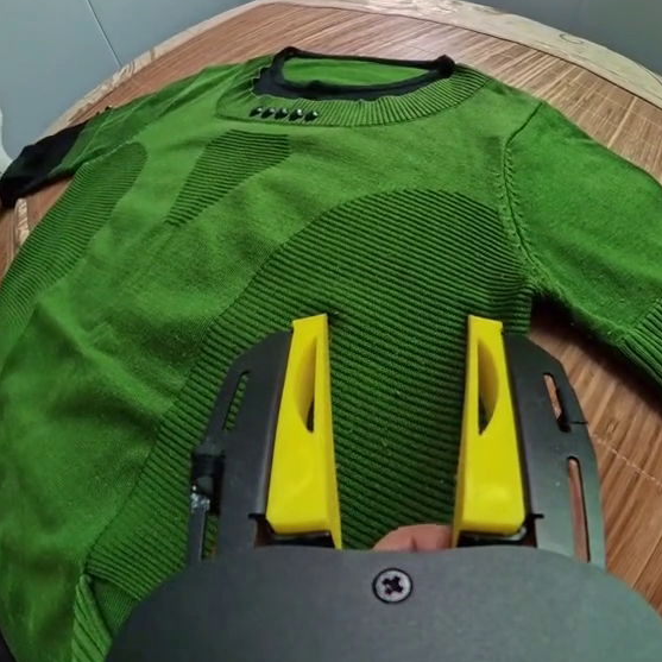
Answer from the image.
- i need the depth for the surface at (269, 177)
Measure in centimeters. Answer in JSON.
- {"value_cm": 26.0}
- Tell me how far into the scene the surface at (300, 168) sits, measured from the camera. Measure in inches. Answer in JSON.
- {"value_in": 10.1}
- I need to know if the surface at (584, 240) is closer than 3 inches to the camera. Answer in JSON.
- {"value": false}
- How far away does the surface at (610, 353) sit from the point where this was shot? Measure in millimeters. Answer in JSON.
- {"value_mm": 151}
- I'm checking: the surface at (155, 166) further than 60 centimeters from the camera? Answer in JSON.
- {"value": false}
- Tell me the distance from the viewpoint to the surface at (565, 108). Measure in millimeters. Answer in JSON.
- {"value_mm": 247}
